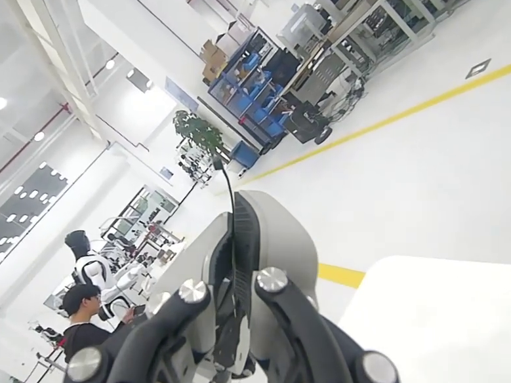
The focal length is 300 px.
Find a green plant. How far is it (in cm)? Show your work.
Pixel: (190, 127)
Endpoints: (174, 117), (223, 146)
Apparent span = sqrt((223 - 174)^2 + (146 - 117)^2) = 57 px
Actual span ≈ 106.9 cm
Distance from the camera = focal length * actual span / apparent span = 300 * 106.9 / 57 = 562.6 cm
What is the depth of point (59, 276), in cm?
674.1
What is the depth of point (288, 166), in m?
3.961
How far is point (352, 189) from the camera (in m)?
2.248
